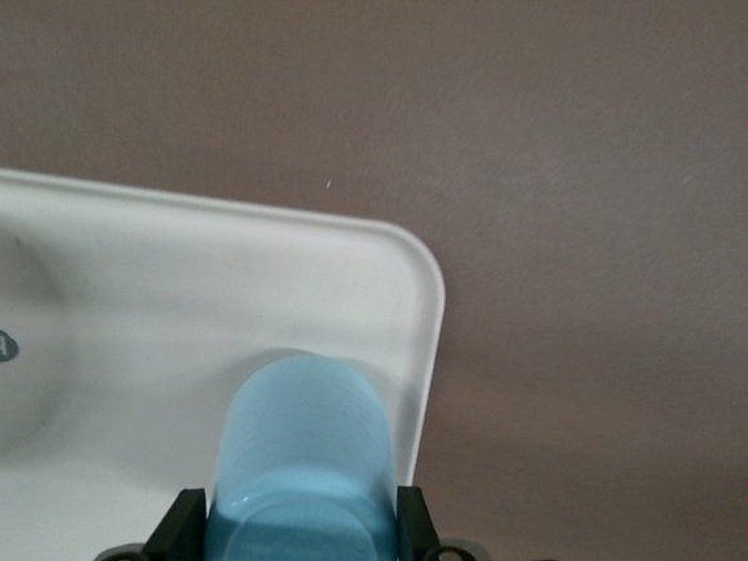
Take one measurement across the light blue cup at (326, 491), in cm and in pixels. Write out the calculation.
Real size ≈ 5.2 cm
Endpoints: (216, 491), (394, 491)
Size in pixels = 394 - 216 = 178 px
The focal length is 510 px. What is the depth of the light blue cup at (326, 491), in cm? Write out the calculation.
Depth = focal length × real size / size in pixels = 510 × 5.2 / 178 = 14.9 cm
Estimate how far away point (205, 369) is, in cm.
23.4
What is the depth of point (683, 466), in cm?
25.8
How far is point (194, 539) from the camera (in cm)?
14.2
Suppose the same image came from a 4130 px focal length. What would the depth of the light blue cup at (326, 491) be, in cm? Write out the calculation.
Depth = focal length × real size / size in pixels = 4130 × 5.2 / 178 = 120.7 cm
